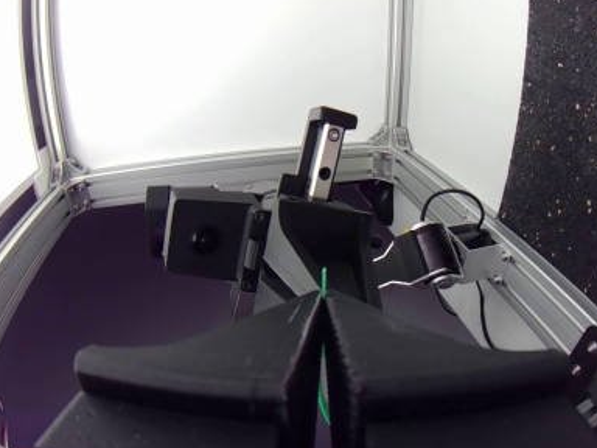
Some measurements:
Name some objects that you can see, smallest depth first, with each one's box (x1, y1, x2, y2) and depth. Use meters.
- black camera: [146, 187, 260, 280], 0.183 m
- aluminum frame: [81, 143, 379, 208], 0.650 m

